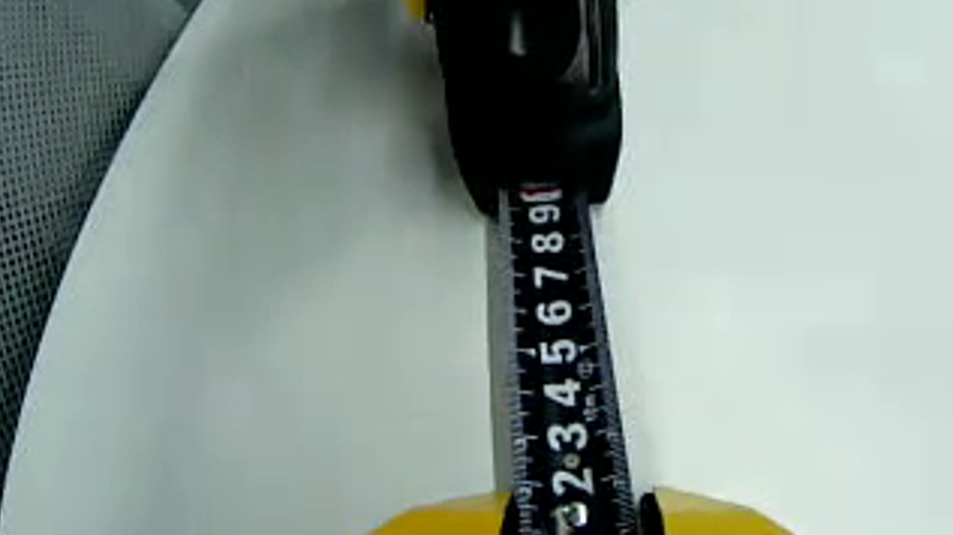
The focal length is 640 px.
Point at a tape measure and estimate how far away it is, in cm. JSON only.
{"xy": [575, 497], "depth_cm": 11.6}
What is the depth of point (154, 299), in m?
0.160
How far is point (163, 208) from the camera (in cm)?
18.2
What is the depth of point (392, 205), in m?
0.180
